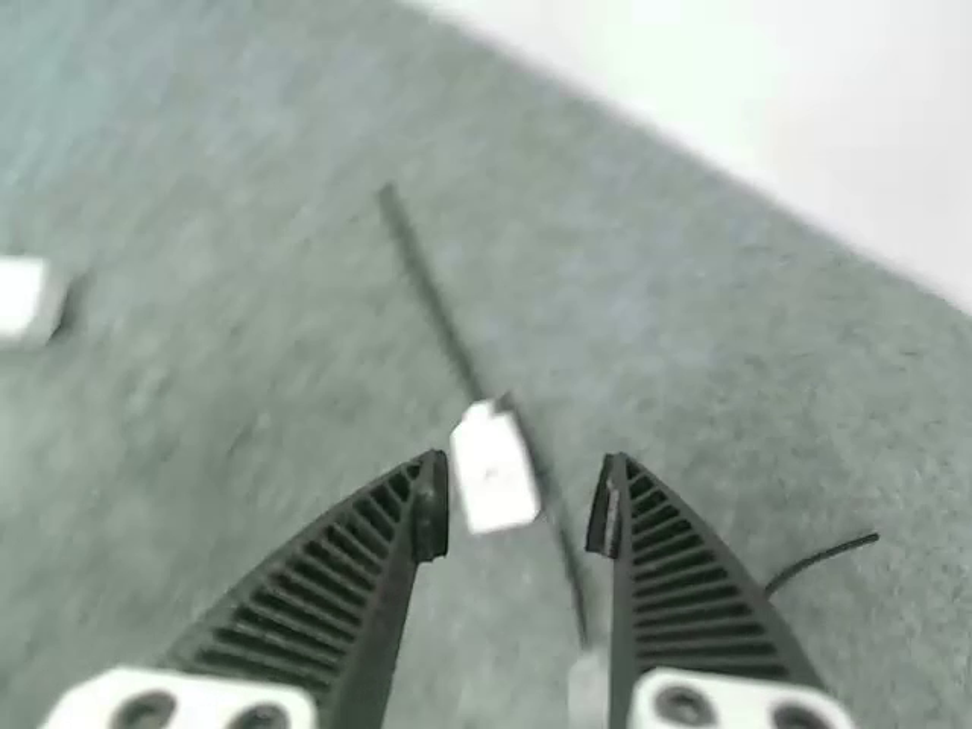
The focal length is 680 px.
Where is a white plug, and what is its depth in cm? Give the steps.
Location: (491, 456)
Endpoints: (475, 403), (508, 527)
Span in the image = sqrt((508 - 475)^2 + (527 - 403)^2) = 128 px
Physical span: about 6.3 cm
Distance = focal length * physical span / span in the image = 680 * 6.3 / 128 = 33.5 cm
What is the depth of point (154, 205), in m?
0.342
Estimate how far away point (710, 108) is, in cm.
36.2
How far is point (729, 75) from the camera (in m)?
0.339
